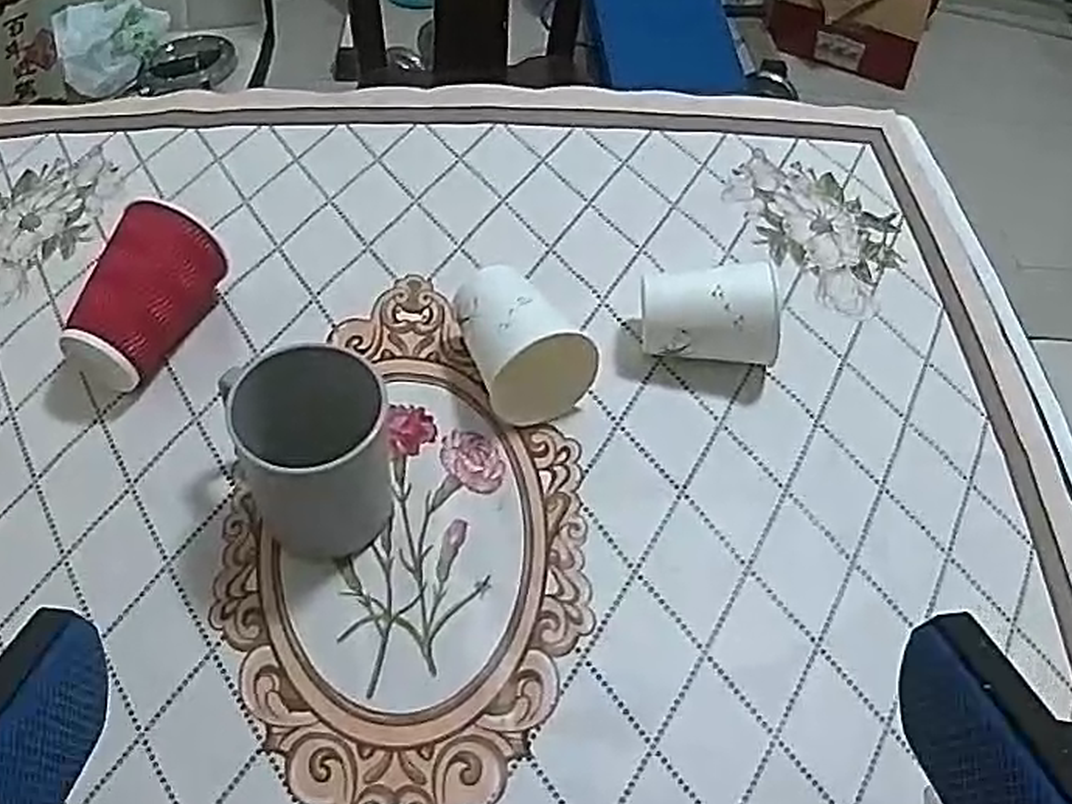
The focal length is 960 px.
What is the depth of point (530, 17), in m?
2.196
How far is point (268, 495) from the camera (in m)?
0.500
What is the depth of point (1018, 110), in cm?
228.4
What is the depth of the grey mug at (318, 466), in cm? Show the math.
Physical size ≈ 12.4 cm
Edge pixels: (292, 347), (339, 558)
Size in the image = sqrt((339 - 292)^2 + (558 - 347)^2) = 216 px
Distance = focal length * physical size / size in the image = 960 * 12.4 / 216 = 55.1 cm
